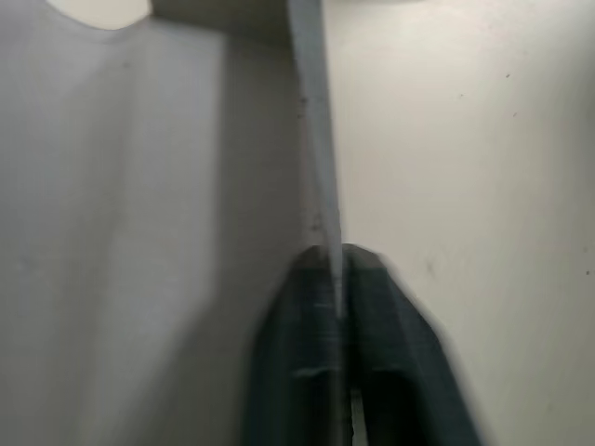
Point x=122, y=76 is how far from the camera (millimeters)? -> 123 millimetres.
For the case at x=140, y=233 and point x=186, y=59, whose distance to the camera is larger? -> Point x=186, y=59.
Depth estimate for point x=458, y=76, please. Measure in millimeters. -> 148 millimetres.
